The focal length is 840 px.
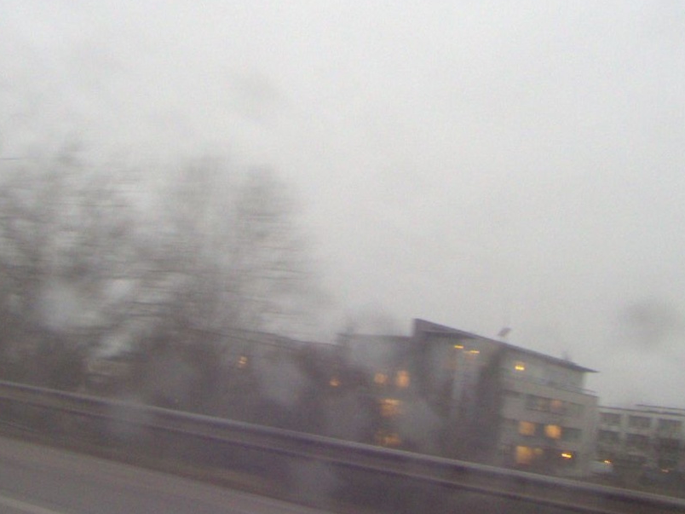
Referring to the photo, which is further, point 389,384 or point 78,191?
point 389,384

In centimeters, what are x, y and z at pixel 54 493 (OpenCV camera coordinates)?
(-288, 224, 806)

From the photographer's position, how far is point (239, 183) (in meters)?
20.8

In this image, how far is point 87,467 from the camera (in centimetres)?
996

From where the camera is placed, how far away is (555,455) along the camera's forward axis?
594 inches

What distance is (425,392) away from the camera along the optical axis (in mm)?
37507

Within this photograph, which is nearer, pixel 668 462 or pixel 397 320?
pixel 668 462

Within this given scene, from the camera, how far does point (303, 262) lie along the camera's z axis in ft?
71.0

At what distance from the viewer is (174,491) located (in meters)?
9.14

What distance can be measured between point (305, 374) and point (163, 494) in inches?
486

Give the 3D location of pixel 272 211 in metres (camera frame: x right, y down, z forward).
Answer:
(-1.82, -1.11, 21.95)

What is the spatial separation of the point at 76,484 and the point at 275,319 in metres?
14.3

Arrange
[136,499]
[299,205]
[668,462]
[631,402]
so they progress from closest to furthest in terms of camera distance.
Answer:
[136,499] → [668,462] → [299,205] → [631,402]

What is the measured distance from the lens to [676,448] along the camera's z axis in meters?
12.5

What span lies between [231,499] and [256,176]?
13577 millimetres

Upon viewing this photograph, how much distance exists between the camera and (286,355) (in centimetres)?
2104

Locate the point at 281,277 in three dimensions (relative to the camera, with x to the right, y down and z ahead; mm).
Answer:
(-1431, 451, 19581)

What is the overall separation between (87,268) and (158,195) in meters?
4.10

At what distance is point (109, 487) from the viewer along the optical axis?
883cm

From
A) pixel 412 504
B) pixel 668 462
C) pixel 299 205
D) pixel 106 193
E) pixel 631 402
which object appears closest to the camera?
pixel 668 462

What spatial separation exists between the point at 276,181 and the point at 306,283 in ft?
10.8

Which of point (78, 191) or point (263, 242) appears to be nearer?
point (263, 242)

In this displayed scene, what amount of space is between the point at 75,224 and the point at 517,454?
56.9 feet
